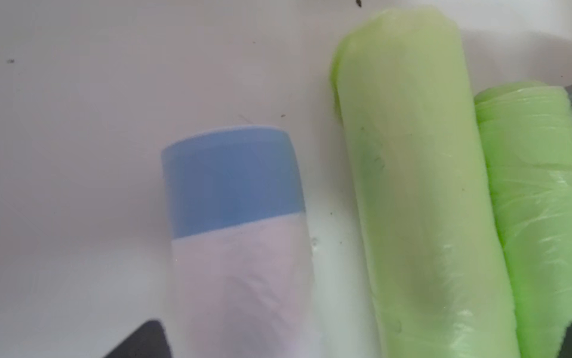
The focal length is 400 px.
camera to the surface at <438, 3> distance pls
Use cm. 19.6cm
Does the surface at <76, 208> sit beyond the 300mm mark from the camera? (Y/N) N
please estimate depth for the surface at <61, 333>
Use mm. 161mm
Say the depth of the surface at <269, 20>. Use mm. 182mm
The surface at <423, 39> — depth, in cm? 14.2cm
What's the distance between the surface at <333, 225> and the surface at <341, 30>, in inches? 3.4in
